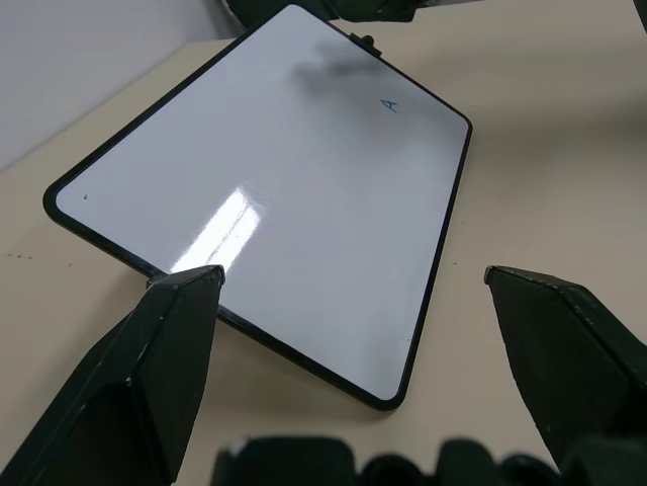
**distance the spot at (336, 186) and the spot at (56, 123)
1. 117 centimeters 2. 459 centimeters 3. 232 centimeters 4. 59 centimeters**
4. 59 centimeters

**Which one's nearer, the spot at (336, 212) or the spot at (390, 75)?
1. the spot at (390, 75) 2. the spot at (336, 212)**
2. the spot at (336, 212)

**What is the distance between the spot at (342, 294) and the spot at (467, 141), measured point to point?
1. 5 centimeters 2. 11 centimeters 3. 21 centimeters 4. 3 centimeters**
3. 21 centimeters

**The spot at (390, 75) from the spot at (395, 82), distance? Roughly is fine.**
1 centimeter

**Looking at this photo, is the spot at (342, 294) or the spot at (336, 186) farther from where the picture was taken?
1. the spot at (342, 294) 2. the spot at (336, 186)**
2. the spot at (336, 186)

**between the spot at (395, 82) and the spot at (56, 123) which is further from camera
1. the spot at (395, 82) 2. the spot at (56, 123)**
2. the spot at (56, 123)

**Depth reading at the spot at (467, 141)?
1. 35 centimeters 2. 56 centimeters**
1. 35 centimeters

